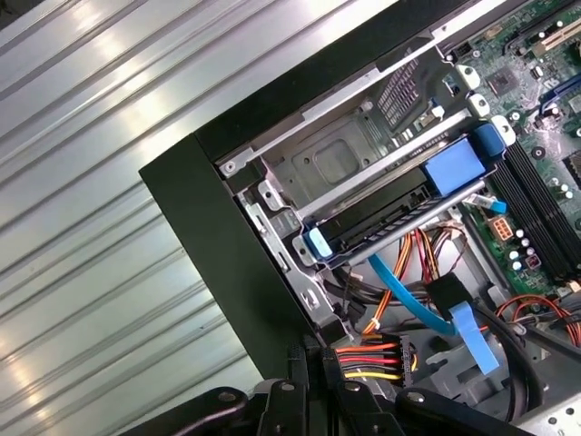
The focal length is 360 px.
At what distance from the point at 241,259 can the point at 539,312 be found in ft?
0.967

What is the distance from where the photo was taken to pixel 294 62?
1.167ft

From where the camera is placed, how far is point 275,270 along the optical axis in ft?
0.597

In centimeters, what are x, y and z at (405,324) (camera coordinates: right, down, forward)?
(11.0, 9.8, 34.3)

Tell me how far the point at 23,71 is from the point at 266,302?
38.3cm

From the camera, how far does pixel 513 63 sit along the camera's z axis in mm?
321

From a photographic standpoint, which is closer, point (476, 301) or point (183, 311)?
point (476, 301)

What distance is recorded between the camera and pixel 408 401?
0.096 m

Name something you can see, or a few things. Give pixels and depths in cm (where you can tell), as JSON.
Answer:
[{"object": "drive cage", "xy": [346, 158], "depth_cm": 34.6}, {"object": "power cable", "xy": [372, 360]}]

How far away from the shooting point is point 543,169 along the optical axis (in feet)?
1.054

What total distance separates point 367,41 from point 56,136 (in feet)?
1.129

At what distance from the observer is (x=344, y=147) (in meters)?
0.346

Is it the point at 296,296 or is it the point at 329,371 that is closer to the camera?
the point at 329,371

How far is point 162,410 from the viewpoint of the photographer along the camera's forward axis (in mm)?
367

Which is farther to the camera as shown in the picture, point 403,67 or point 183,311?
point 183,311

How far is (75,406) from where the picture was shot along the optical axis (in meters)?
0.374

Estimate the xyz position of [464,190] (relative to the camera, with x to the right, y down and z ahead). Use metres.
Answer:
(0.097, -0.018, 0.200)

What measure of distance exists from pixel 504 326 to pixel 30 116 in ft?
1.594
